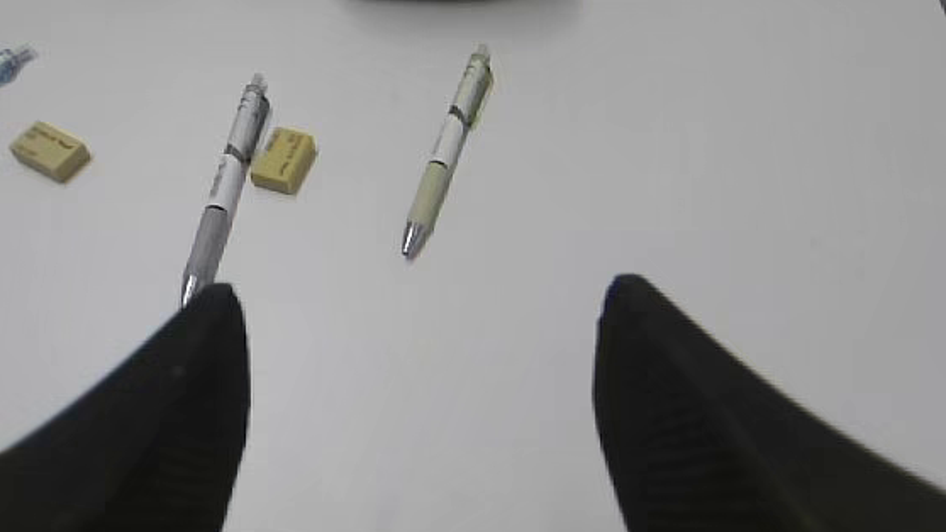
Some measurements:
Which side should I shove the eraser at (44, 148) from, right or left, so it slides out of the frame across the closer side edge?
right

If the robot turned its wrist camera as little as possible so that the eraser ended up dead centre, would it turn left or right?
left

